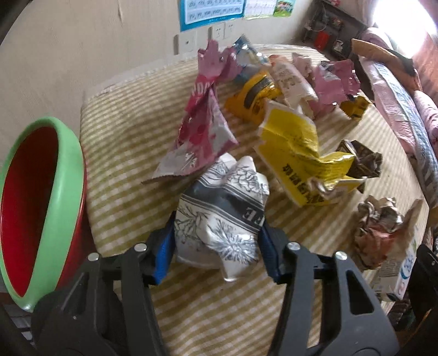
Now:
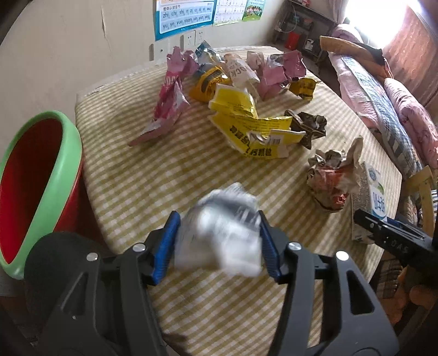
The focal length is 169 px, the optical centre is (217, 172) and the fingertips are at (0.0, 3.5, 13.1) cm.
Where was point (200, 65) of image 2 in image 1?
[242, 68]
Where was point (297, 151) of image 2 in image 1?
[348, 193]
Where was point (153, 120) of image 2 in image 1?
[177, 143]
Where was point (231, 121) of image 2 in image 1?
[286, 158]
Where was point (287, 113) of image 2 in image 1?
[343, 144]
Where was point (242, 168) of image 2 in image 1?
[290, 219]
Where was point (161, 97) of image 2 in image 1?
[190, 112]
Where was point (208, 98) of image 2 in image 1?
[254, 118]
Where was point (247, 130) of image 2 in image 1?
[307, 176]
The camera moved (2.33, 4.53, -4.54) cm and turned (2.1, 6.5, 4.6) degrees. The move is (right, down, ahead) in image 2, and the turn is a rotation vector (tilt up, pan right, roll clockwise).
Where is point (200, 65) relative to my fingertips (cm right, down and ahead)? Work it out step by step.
Same point in image 1: (242, 68)
Lens distortion: too large to triangulate
Estimated depth ≈ 21.4 cm
Right of the camera ≈ -2.5 cm
Down from the camera ≈ -16.0 cm
From the fingertips = (right, down, depth) − fingertips = (-2.5, -16.0, 21.4) − (0.0, 3.5, 13.1) = (-2.5, -19.5, 8.3) cm
Between the fingers? no
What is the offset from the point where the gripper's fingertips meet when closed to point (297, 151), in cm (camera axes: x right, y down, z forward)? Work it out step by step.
Same point in image 1: (348, 193)
Lens distortion: too large to triangulate
Estimated depth ≈ 20.5 cm
Right of the camera ≈ 10.5 cm
Down from the camera ≈ -2.8 cm
From the fingertips = (right, down, depth) − fingertips = (10.5, -2.8, 20.5) − (0.0, 3.5, 13.1) = (10.5, -6.3, 7.4) cm
Between the fingers? no
